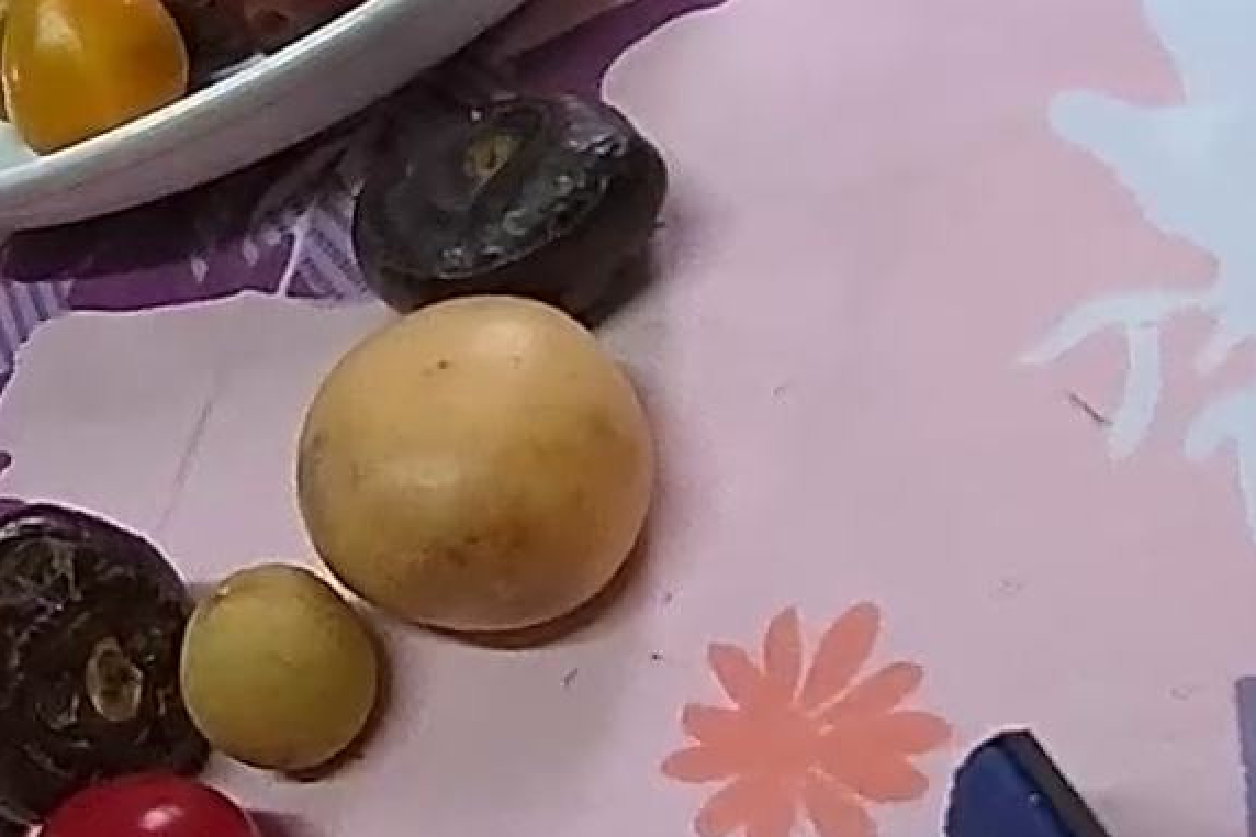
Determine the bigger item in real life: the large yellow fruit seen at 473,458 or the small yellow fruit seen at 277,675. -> the large yellow fruit
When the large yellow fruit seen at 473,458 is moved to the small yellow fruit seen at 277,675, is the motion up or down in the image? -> down
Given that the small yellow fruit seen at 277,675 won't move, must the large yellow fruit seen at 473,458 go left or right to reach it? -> left
